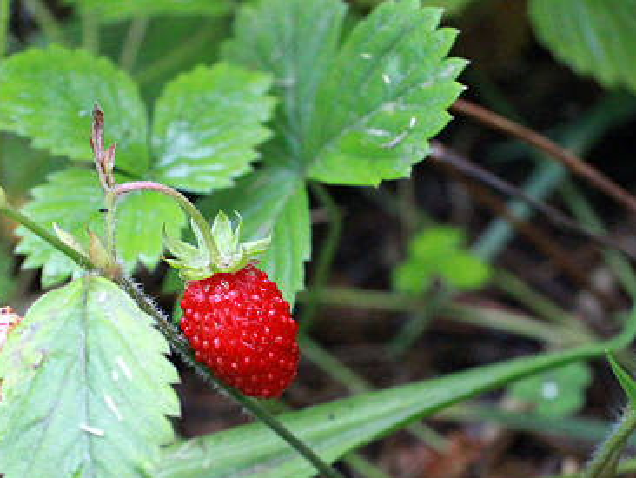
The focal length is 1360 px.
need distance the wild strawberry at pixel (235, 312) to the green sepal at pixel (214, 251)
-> 7 millimeters
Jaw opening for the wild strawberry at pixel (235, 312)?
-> 11 millimeters
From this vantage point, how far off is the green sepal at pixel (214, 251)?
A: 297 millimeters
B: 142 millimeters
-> B
